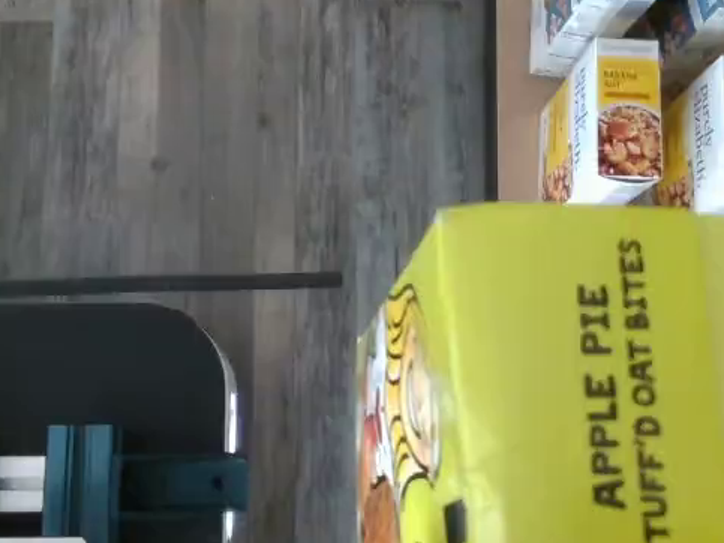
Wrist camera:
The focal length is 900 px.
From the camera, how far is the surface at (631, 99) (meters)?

The depth is 0.813 m.

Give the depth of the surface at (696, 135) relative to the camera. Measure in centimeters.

Estimated at 87.9 cm.

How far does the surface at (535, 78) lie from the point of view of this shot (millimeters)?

Approximately 1027 mm.

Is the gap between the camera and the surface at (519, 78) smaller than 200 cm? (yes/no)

yes

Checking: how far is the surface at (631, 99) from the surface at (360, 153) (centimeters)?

It's about 35.8 cm.

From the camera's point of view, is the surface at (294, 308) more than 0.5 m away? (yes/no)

yes

